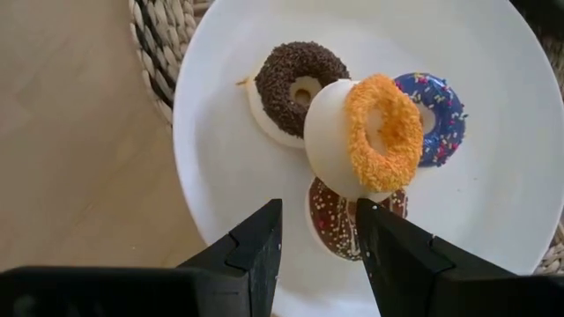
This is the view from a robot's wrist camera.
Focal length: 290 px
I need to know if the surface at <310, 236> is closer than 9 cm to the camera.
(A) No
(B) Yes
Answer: (A)
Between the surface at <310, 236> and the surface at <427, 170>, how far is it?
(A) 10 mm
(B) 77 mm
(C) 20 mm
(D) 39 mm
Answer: (B)
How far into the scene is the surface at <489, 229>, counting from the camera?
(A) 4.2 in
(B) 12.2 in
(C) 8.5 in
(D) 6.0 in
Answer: (D)
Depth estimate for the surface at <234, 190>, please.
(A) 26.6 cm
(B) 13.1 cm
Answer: (B)
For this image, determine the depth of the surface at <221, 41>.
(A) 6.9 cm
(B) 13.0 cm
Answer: (B)
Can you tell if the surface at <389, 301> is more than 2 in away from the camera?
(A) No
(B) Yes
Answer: (B)
